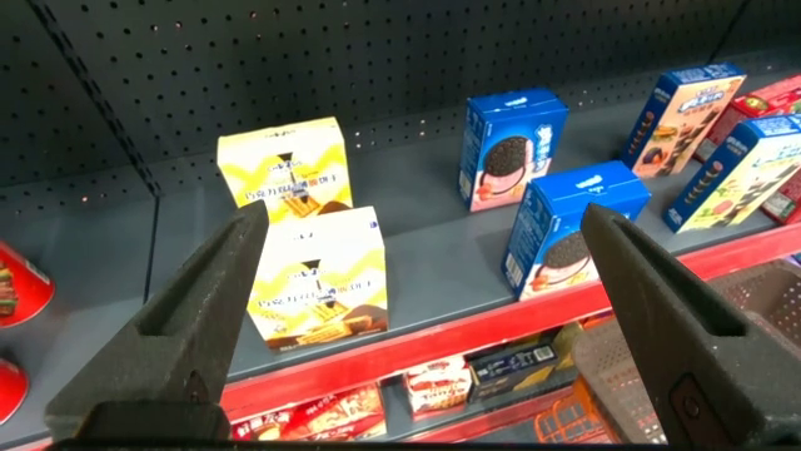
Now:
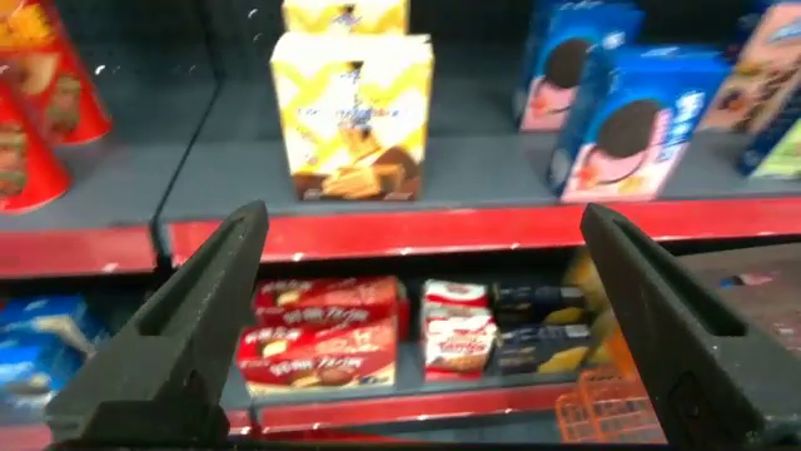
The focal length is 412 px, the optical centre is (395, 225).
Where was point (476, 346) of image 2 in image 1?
[457, 390]
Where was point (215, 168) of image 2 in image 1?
hidden
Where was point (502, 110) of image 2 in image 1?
[447, 184]
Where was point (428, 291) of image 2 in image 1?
hidden
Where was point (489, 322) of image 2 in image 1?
[465, 367]
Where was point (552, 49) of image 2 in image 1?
[489, 149]
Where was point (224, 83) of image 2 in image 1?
[161, 199]
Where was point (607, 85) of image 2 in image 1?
[550, 225]
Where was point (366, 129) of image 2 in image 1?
[331, 301]
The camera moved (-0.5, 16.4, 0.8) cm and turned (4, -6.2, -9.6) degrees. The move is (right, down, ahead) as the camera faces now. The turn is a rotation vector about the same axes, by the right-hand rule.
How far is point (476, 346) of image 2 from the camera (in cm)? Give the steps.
Match in image 1: (457, 390)
Lens distortion: small
Without the rotation = (457, 390) rotated by (-4, 6.2, 9.6) degrees = (473, 440)
Disparity in y = 440 - 346 = 94 px
Pixels from centre = 440 - 225 = 215 px
Depth = (focal length · move down - pixels from centre · move ahead) / disparity = (412 · 16.4 - 215 · 0.8) / 94 = (6756.8 - 172) / 94 = 6584.8 / 94 = 70.1 cm
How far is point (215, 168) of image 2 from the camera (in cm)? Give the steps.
Match in image 1: hidden, so can't triangulate
Depth by eye ≈ 43.5 cm
